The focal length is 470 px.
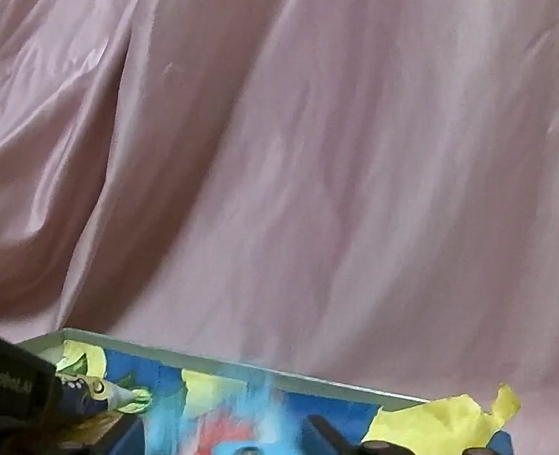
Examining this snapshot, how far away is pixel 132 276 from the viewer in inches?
18.44

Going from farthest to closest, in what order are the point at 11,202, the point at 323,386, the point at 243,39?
the point at 243,39 > the point at 11,202 > the point at 323,386

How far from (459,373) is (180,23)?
0.408 meters

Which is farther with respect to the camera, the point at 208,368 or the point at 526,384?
the point at 526,384

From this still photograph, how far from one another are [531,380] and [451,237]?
6.61 inches

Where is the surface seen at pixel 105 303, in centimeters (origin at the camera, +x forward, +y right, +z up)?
(44.8, -17.4, -7.3)

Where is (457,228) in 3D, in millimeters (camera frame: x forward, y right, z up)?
(387, 152, 3)

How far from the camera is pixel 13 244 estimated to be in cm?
36.3

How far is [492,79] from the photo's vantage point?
36.5cm

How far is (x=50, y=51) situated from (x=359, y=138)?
0.336 metres

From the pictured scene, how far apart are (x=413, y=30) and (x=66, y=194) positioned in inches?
13.49

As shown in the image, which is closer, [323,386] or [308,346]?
[323,386]

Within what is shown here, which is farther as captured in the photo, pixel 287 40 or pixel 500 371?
pixel 287 40

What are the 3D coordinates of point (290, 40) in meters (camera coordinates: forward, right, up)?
(0.490, 0.016, 0.204)

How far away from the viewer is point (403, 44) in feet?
1.309

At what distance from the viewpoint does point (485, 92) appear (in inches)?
14.49

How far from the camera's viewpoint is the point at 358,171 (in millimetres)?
420

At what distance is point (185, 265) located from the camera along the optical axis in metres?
0.479

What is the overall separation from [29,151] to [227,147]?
20.5cm

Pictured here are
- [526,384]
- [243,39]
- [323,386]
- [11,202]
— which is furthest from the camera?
[243,39]

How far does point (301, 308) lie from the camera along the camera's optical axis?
0.431m

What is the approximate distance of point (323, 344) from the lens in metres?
0.420

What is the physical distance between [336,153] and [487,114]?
0.145m
